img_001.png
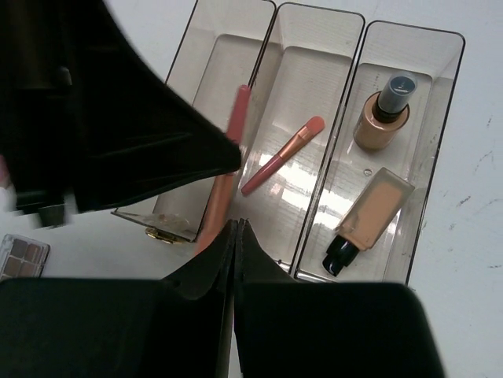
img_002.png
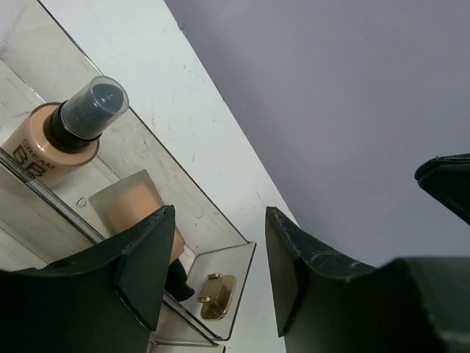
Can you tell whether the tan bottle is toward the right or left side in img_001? right
